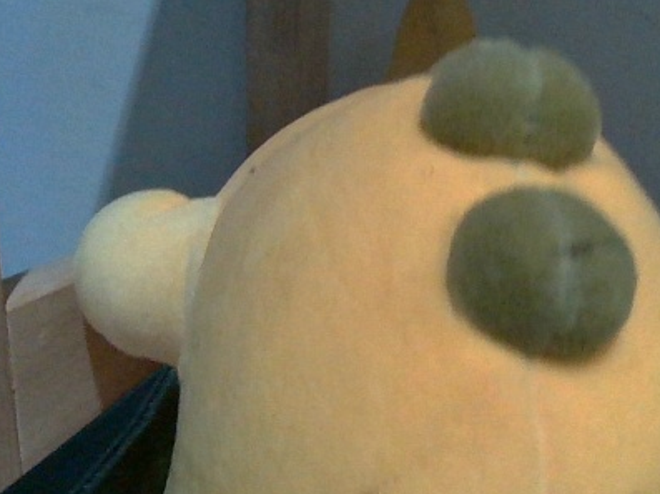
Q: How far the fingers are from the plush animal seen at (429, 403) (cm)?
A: About 3.6cm straight-line.
